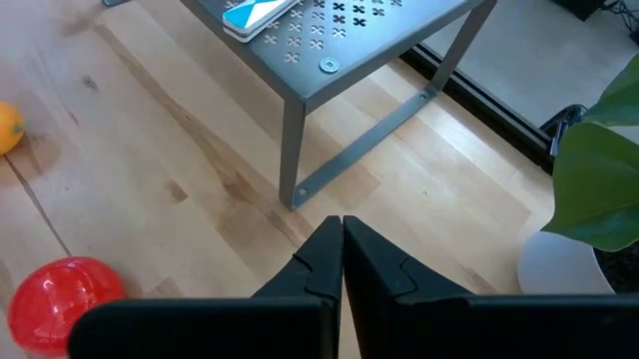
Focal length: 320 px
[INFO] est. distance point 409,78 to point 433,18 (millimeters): 174
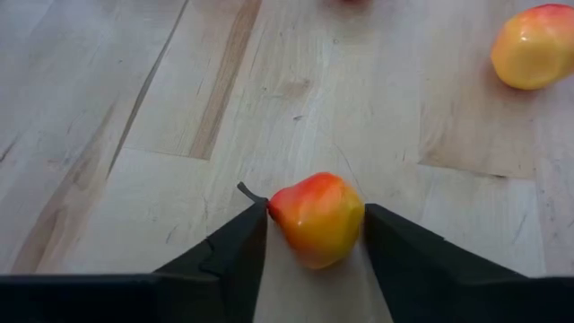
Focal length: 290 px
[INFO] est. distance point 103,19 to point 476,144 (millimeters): 207
